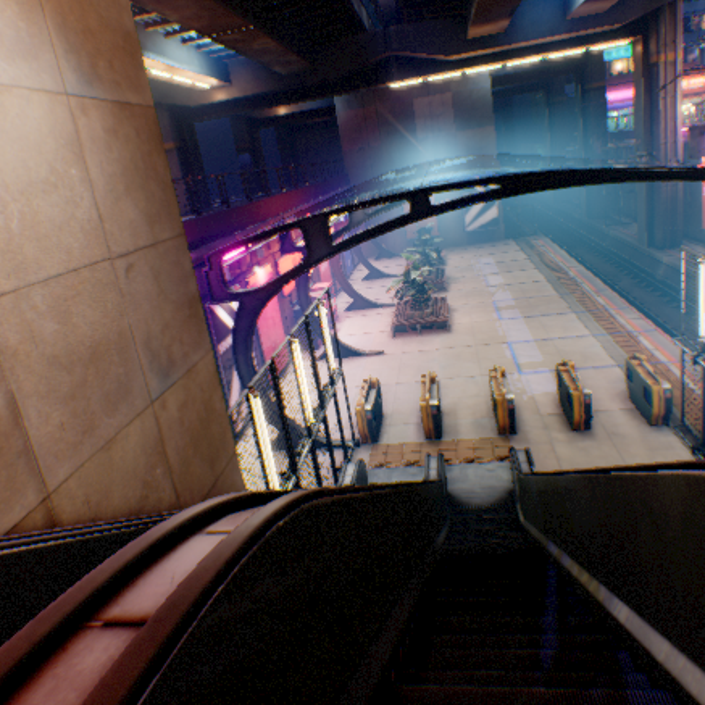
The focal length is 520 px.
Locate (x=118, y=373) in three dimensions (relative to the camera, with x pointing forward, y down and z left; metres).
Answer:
(4.90, 0.17, 2.18)

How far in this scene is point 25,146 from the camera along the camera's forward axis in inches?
153

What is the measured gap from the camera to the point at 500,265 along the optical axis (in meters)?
33.6

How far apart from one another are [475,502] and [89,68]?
1129 centimetres

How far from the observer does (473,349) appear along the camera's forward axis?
2109 centimetres

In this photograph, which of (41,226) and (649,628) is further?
(41,226)

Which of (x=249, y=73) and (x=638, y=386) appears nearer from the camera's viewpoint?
(x=638, y=386)

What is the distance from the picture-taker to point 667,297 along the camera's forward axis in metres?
26.2

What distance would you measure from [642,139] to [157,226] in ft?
109

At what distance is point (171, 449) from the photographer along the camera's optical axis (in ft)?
18.8

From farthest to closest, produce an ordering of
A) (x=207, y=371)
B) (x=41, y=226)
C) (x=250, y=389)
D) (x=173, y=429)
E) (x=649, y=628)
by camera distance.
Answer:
(x=250, y=389) > (x=207, y=371) > (x=173, y=429) > (x=41, y=226) > (x=649, y=628)

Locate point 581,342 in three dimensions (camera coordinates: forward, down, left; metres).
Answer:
(19.94, -0.47, -8.87)

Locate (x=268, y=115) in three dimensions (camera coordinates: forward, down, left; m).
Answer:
(44.05, -21.32, 7.49)

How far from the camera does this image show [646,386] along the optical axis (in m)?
13.9

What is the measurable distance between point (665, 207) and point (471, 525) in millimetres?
27232

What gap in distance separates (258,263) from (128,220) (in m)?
15.3

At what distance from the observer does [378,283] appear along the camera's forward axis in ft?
113

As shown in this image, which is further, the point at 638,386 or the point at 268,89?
the point at 268,89

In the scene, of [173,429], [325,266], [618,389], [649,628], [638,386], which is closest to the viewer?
[649,628]

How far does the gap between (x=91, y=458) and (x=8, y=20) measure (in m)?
3.57

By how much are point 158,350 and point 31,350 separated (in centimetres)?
168

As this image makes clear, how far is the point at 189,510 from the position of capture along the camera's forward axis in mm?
1988

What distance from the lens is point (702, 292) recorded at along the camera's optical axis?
1144cm
